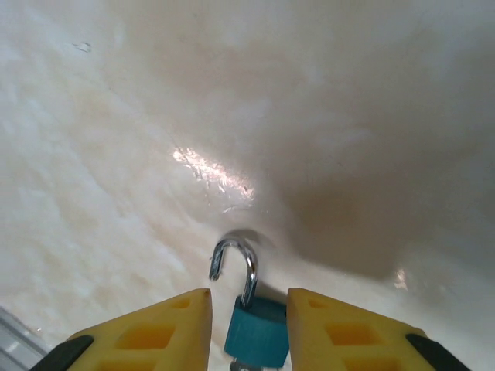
### Along the approach direction, how far must the gripper still advance to reach the small teal padlock? Answer in a sentence.
That'd be 6 millimeters.

### distance left right from fingers to the small teal padlock? Tell me briefly.
Close to 3 millimeters to the right.

